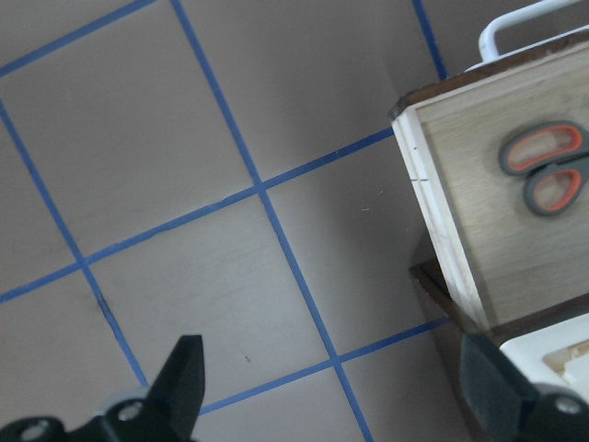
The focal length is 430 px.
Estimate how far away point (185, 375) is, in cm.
12.3
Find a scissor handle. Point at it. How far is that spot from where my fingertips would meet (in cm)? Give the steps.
Where the fingertips would meet: at (329, 375), depth ≈ 16.0 cm
Scissor handle: at (553, 142), depth ≈ 37.0 cm
Ahead = object depth - fingertip depth = 37.0 - 16.0 = 21.0 cm
Right of the fingertips ≈ 21.0 cm
Down from the fingertips ≈ -12.6 cm
Total distance = √(ahead² + right² + down²) = √(21.0² + 21.0² + (-12.6)²) = 32.3 cm
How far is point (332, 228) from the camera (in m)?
0.512
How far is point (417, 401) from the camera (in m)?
0.540
